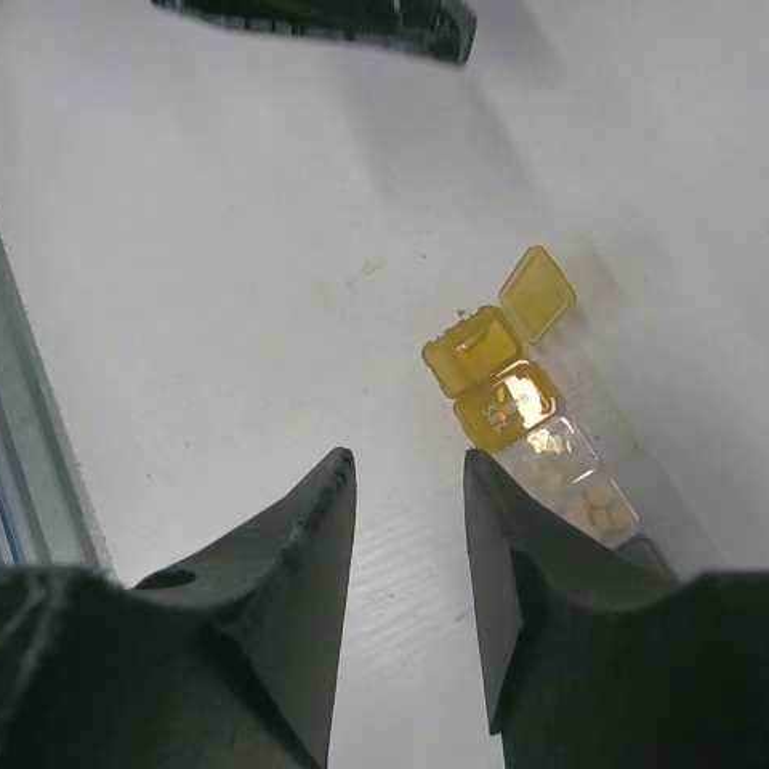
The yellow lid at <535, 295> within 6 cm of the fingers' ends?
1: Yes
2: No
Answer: 2
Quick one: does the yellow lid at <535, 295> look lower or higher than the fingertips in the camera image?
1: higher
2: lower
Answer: 1
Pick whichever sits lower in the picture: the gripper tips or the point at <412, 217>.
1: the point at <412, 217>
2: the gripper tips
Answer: 2
